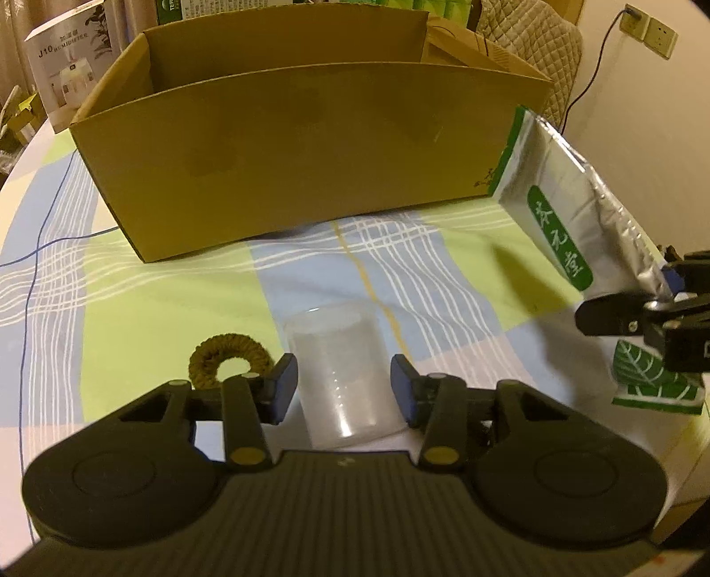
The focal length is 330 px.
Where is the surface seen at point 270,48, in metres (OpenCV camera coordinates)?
(-0.080, -0.249, 0.283)

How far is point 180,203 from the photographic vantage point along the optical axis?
184 millimetres

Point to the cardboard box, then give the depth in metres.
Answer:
(311,147), 0.184 metres

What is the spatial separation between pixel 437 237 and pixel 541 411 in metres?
0.19

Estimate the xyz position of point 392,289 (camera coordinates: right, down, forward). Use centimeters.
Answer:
(3.1, 0.5, 22.3)

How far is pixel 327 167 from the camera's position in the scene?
20.3 centimetres

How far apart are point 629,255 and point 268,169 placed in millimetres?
202

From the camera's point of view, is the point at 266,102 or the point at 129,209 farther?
the point at 129,209

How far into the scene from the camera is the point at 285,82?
143mm

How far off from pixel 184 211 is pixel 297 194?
7.6cm

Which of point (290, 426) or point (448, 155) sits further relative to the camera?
point (448, 155)

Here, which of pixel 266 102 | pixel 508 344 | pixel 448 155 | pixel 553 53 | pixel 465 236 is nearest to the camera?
pixel 266 102

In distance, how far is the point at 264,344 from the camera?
193 mm

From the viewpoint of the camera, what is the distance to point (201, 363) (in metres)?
0.17

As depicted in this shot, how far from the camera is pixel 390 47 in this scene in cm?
32.1

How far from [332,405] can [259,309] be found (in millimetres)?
76

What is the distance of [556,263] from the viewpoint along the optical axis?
157mm

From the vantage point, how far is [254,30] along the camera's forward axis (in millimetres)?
259

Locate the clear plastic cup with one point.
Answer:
[344,377]
